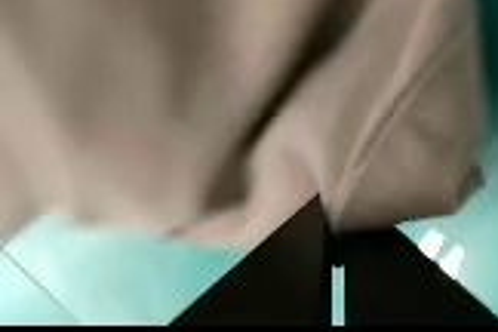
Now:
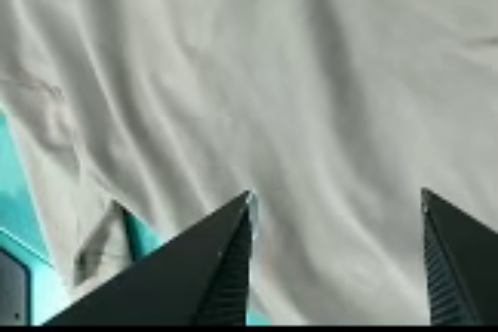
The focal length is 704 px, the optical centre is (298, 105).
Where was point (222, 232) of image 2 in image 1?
on the gripper
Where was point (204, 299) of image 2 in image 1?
on the gripper
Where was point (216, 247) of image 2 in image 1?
on the gripper
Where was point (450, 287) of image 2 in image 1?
on the gripper
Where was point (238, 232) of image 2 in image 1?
on the gripper
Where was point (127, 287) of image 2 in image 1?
on the gripper
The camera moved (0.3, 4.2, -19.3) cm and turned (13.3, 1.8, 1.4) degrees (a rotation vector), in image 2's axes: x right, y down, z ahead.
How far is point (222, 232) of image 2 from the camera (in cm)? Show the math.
In image 1: it moves with the camera, so can't triangulate
Estimated depth ≈ 14.1 cm
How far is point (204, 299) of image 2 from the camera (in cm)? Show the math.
In image 1: it moves with the camera, so can't triangulate
Estimated depth ≈ 12.3 cm
